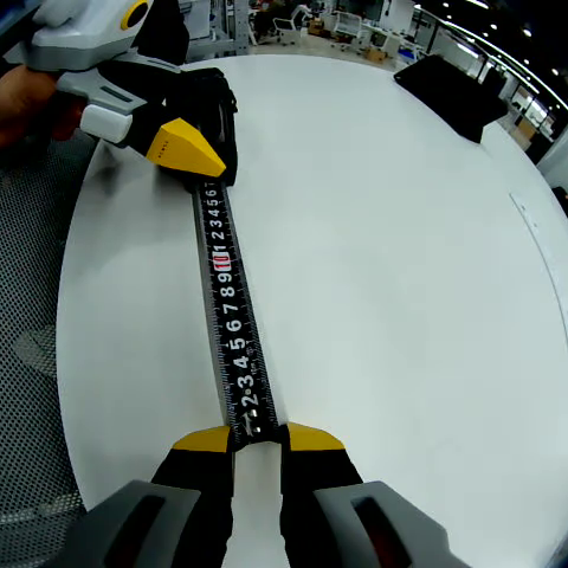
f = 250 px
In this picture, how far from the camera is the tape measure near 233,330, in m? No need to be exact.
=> 0.13 meters.
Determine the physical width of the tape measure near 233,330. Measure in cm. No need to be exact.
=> 2 centimeters.
